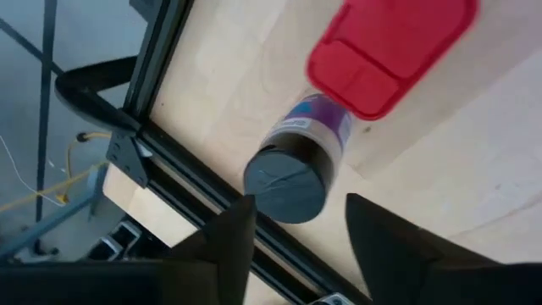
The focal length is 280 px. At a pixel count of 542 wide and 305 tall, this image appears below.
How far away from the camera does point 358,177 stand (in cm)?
24.5

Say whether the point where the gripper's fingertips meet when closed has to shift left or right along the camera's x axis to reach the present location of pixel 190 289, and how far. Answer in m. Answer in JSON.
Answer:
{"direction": "left", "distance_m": 0.024}

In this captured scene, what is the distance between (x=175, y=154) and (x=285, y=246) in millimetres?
155

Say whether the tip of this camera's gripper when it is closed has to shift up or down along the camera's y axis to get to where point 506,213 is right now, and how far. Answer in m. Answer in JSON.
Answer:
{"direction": "down", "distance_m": 0.027}

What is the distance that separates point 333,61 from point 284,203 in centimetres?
7.1

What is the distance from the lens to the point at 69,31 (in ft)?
4.51

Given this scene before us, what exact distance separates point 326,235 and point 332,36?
226 mm

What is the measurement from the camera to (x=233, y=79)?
0.24m

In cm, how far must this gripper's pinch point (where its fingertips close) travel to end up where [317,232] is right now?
20.2

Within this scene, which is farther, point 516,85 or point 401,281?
point 516,85

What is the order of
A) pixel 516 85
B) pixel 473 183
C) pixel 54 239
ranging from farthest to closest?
pixel 54 239 > pixel 473 183 > pixel 516 85

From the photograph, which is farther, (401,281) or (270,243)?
(270,243)

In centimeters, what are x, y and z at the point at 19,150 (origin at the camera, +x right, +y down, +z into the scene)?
(-203.1, -4.0, 216.8)

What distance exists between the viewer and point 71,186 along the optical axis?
7.078 ft

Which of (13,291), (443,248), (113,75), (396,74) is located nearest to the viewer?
(13,291)

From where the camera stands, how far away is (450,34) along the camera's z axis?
10.3cm

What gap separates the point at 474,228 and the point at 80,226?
294.6cm

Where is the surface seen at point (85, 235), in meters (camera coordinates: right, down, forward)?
(-1.722, 0.737, 2.484)

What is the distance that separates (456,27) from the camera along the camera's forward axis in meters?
0.10

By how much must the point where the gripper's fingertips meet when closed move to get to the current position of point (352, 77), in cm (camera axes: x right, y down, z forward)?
(2.6, -5.4, 1.3)

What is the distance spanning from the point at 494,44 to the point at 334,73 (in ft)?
0.38

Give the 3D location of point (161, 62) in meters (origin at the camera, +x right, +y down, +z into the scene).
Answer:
(-0.101, -0.084, 0.245)

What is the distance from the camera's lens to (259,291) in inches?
14.75

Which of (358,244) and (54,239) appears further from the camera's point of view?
(54,239)

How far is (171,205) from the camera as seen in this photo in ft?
1.08

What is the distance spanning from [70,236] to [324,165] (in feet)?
10.70

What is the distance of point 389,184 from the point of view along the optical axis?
237mm
